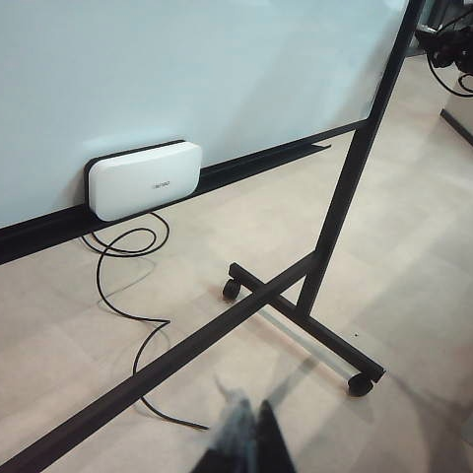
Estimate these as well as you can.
Side offset from my fingertips to the whiteboard near <85, 79>?
Answer:
Left: 16.9 cm
Would the gripper still be short of the whiteboard near <85, 79> after advancing 20 cm in the direction it points? Return a boolean.
Answer:
True
Find the gripper-frame vertical offset from the pointing axis to the whiteboard near <85, 79>.
Answer:
Up: 1.4 cm
